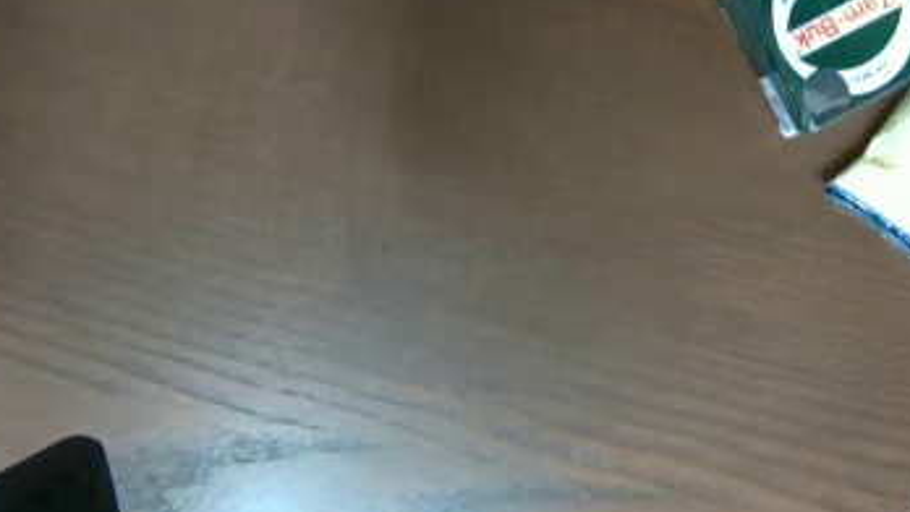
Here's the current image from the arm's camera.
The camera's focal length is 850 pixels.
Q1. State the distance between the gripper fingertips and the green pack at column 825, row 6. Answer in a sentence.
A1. The green pack at column 825, row 6 is located 25.7 cm from the end effector's fingertips.

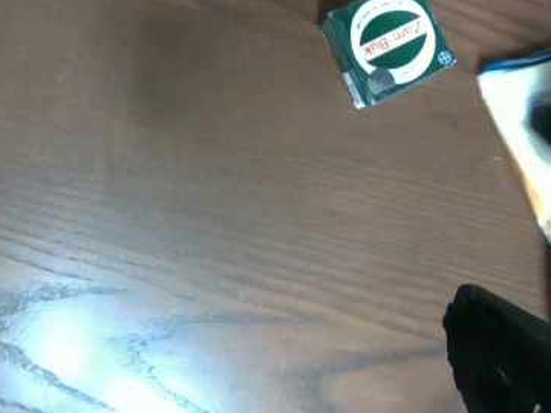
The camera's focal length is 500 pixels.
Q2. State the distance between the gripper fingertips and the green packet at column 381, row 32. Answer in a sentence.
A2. The green packet at column 381, row 32 is located 25.7 cm from the end effector's fingertips.

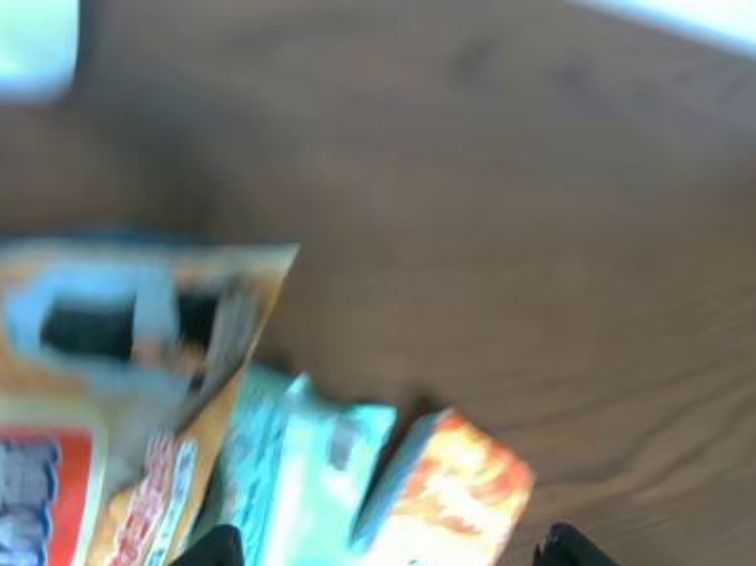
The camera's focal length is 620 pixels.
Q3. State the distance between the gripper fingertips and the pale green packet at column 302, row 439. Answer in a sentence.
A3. The pale green packet at column 302, row 439 is located 13.7 cm from the end effector's fingertips.

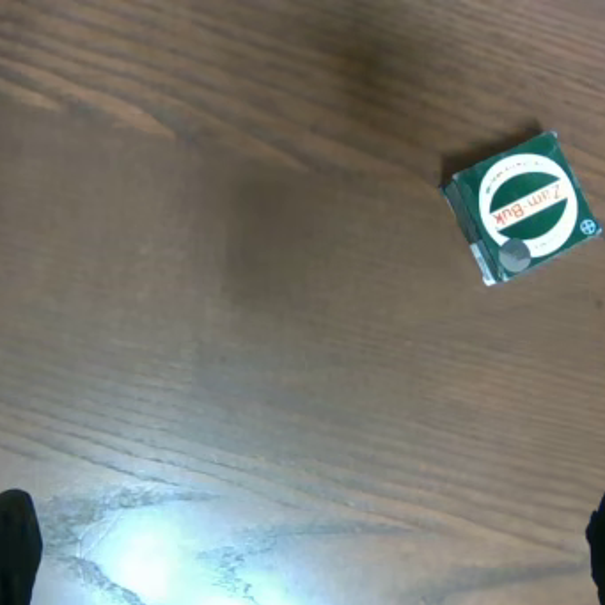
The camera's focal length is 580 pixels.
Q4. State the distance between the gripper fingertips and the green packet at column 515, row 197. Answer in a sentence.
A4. The green packet at column 515, row 197 is located 25.7 cm from the end effector's fingertips.

